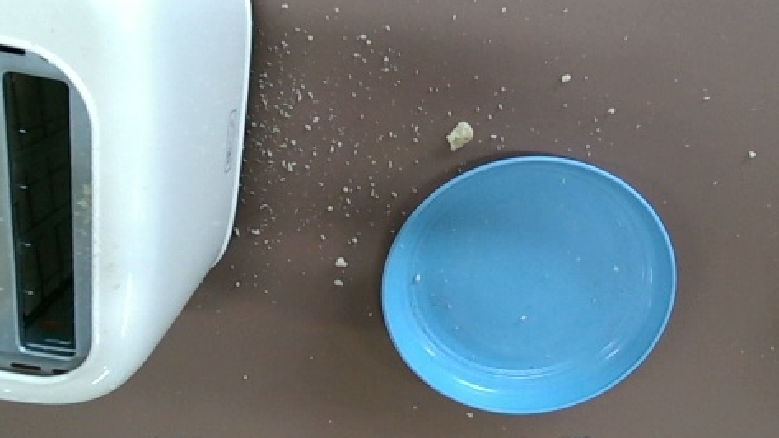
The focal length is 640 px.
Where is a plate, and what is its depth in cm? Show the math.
Location: (529, 285)
Edge pixels: (382, 284), (674, 284)
Size in pixels = 674 - 382 = 292 px
Real size: about 19.6 cm
Depth = focal length * real size / size in pixels = 640 * 19.6 / 292 = 43.0 cm
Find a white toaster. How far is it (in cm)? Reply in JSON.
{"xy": [86, 10], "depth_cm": 22.8}
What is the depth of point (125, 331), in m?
0.283
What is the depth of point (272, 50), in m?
0.390
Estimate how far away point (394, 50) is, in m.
0.391
